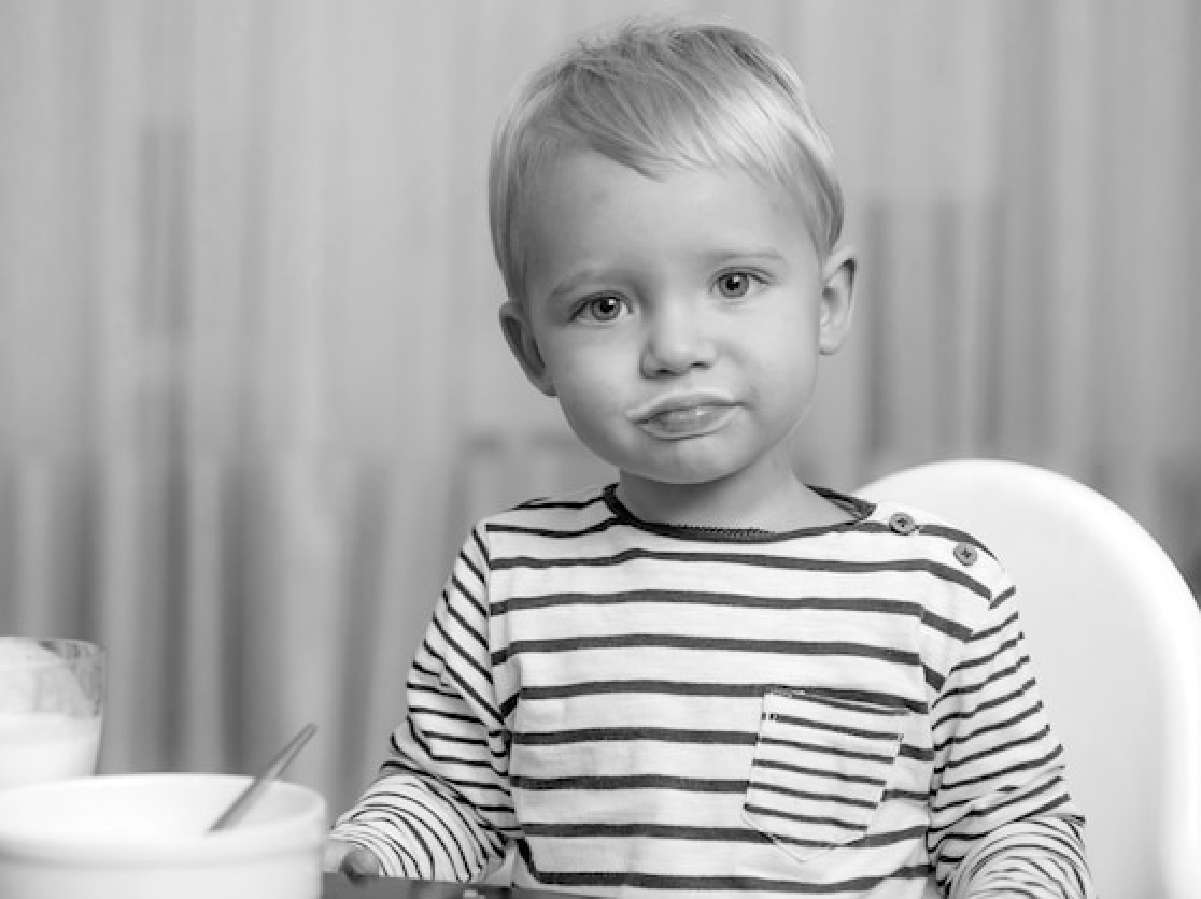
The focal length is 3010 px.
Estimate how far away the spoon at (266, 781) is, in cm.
87.9
